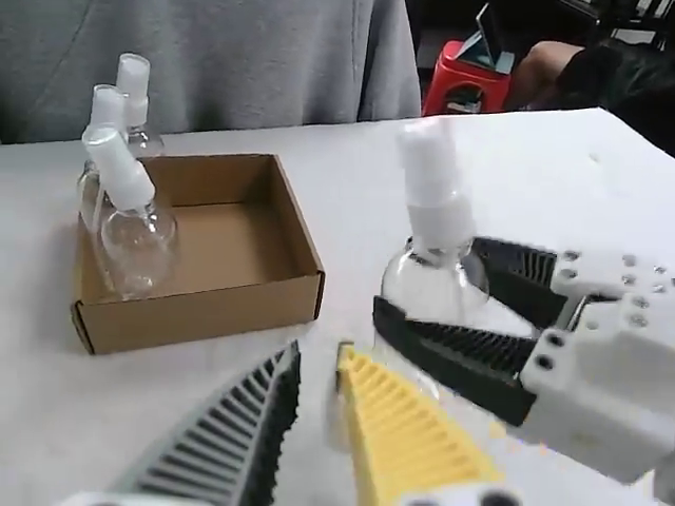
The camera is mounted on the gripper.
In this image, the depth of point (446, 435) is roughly 9.3 centimeters.
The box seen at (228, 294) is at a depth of 31.6 centimeters.
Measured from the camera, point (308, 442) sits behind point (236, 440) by 19.6 centimeters.
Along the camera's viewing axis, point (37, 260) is 37.1 centimeters out.
